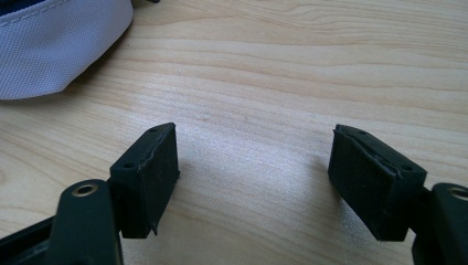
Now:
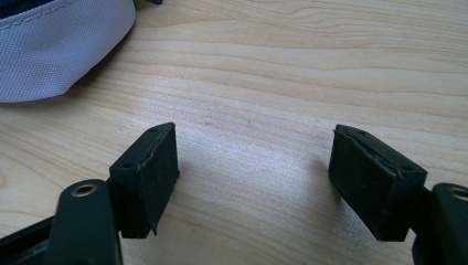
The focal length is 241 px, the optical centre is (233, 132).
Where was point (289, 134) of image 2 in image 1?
[286, 129]
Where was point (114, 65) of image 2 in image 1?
[112, 63]
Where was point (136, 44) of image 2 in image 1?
[133, 42]
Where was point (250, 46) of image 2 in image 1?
[246, 44]
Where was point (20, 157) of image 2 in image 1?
[19, 154]
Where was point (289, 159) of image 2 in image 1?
[286, 154]
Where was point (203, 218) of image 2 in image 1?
[201, 212]
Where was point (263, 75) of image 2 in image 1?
[259, 72]
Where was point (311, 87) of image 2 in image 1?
[308, 83]
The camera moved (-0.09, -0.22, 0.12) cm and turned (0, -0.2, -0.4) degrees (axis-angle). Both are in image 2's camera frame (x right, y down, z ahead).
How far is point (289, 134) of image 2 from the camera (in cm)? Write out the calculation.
Same point in image 1: (286, 129)
Lens distortion: small
With the camera's turn undone = (286, 129) rotated by (0, 0.2, 0.4) degrees = (287, 129)
Shift in y = 129 − 134 = -5 px, too small to triangulate
Depth by eye ≈ 11.3 cm
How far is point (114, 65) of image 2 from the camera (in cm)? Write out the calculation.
Same point in image 1: (112, 63)
Lens distortion: small
With the camera's turn undone = (112, 63) rotated by (0, 0.2, 0.4) degrees = (114, 62)
Shift in y = 62 − 65 = -3 px, too small to triangulate
Depth by eye ≈ 13.4 cm
